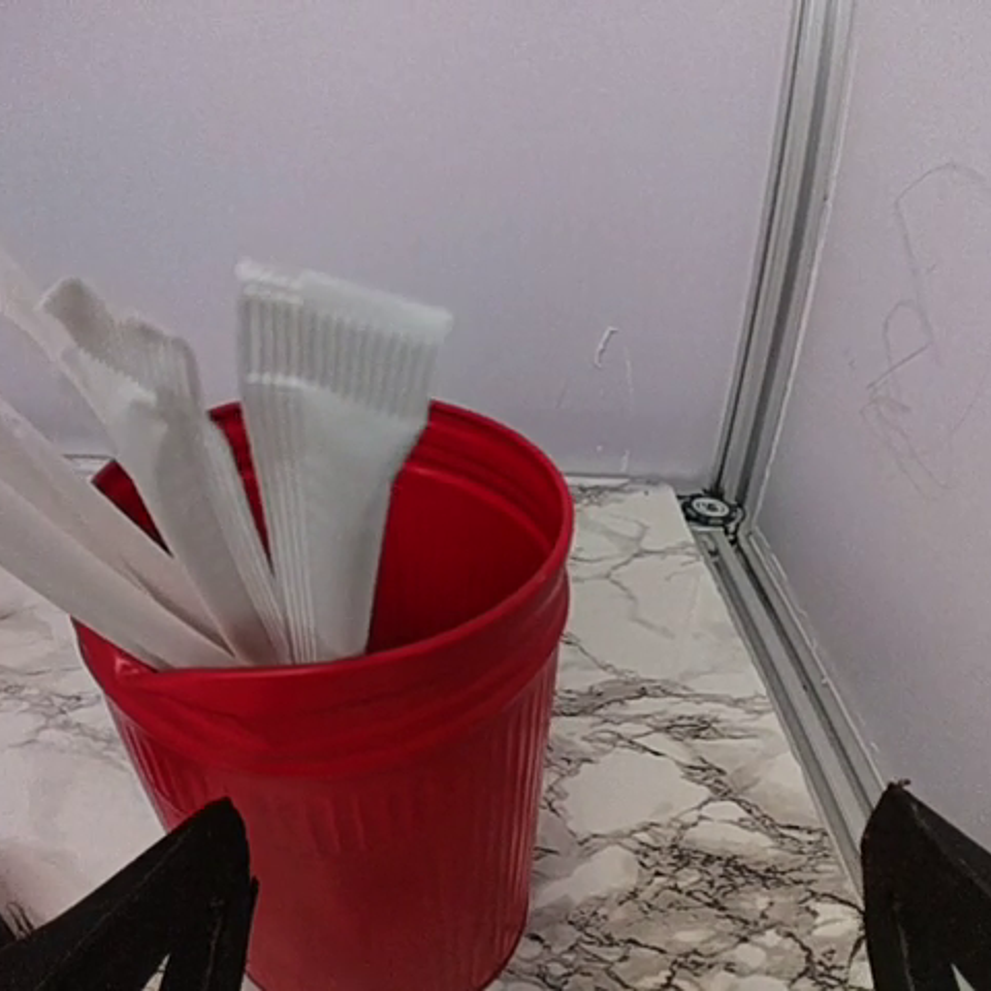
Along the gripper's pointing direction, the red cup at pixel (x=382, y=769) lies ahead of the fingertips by 1.4 centimeters.
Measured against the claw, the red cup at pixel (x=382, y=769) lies left.
